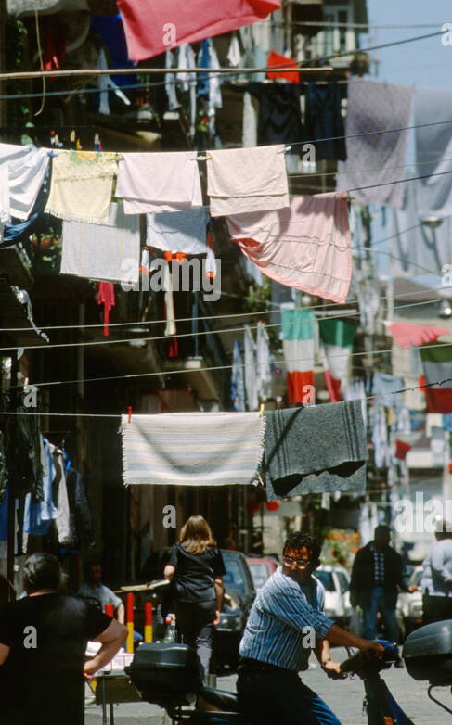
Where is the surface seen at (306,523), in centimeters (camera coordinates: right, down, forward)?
(231, 461, 4715)

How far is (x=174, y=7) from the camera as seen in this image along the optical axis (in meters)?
12.3

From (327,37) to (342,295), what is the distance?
1984 inches

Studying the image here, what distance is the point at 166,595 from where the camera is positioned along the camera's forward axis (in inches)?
577

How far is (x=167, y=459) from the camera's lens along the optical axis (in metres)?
20.1

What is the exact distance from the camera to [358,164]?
21057 millimetres

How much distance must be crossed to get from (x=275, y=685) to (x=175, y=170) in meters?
7.50

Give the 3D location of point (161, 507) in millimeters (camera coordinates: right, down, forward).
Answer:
(-1368, 3098, 35004)

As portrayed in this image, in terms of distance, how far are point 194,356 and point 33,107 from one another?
8.13 m

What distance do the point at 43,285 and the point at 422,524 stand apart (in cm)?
4477

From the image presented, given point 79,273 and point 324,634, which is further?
point 79,273

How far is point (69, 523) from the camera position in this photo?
67.2 feet

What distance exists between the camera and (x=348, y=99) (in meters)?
21.2

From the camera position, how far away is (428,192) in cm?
2533

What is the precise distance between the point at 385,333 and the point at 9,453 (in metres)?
56.6

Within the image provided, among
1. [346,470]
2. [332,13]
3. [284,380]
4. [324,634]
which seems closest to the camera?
[324,634]

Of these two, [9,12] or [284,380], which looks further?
[284,380]

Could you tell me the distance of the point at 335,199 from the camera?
17.2m

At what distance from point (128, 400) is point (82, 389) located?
3862mm

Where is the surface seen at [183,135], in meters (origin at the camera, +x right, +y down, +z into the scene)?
(-0.72, -3.85, 27.67)

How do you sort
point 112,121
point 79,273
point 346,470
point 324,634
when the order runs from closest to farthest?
1. point 324,634
2. point 79,273
3. point 346,470
4. point 112,121

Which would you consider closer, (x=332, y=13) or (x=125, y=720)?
(x=125, y=720)

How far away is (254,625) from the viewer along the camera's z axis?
32.0 ft
